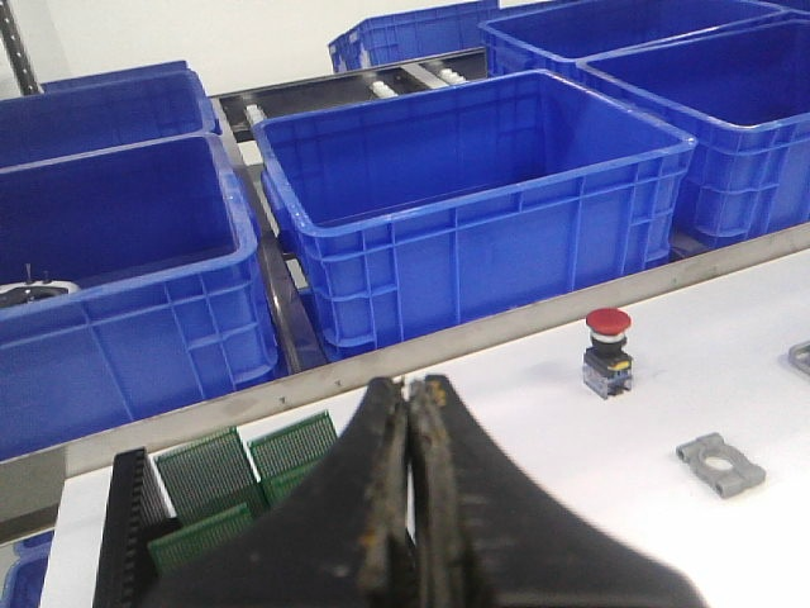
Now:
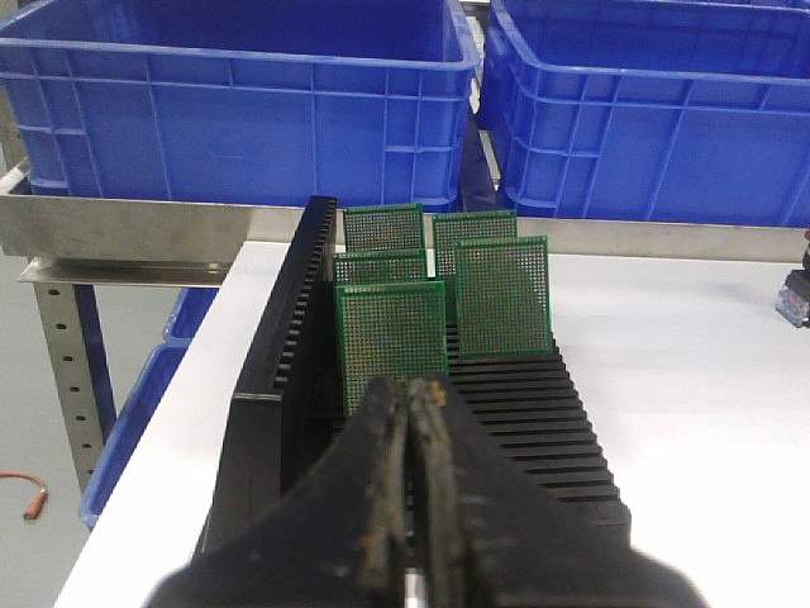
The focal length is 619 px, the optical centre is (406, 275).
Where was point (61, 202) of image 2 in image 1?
out of view
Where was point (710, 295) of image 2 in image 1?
[529, 384]
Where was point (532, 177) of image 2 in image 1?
[343, 321]
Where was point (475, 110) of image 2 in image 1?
[277, 231]
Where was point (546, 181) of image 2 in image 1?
[357, 321]
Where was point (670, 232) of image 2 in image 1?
[481, 326]
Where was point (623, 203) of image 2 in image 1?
[433, 315]
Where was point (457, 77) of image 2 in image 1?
[239, 265]
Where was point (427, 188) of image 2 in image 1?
[244, 362]
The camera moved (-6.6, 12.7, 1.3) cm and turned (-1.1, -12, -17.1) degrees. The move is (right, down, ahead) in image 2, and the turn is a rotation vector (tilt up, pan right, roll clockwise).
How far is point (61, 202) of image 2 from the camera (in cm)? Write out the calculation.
In image 1: out of view, so can't triangulate
Depth ≈ 59.1 cm
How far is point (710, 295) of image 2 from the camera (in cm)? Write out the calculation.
In image 1: (529, 384)
Lens distortion: small
Corrected for the turn = (529, 384) rotated by (1.1, 12, 17.1) degrees = (630, 431)
Disparity in y = 431 - 295 = 136 px
Pixels from centre = 431 - 275 = 156 px
Depth = (focal length * move down - pixels from centre * move ahead) / disparity = (619 * 12.7 - 156 * 1.3) / 136 = (7861.3 - 202.8) / 136 = 7658.5 / 136 = 56.3 cm
